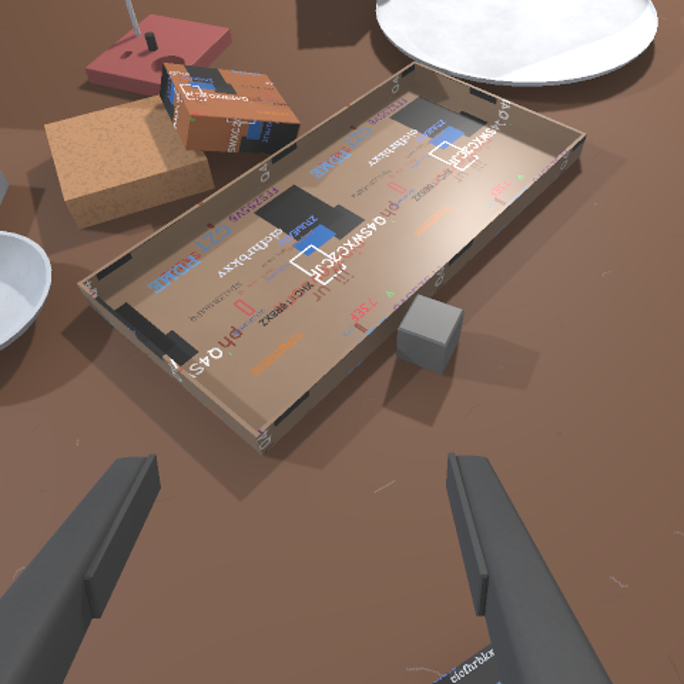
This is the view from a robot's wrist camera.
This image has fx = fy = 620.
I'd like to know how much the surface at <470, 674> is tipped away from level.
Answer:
approx. 0 degrees
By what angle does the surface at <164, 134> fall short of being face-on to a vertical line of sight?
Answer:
approx. 0 degrees
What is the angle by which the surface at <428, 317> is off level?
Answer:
approx. 0 degrees
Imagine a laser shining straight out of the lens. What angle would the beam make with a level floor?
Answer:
approx. 53 degrees
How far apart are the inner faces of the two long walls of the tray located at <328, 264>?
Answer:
approx. 0.16 meters
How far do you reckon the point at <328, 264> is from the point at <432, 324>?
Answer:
approx. 0.10 meters
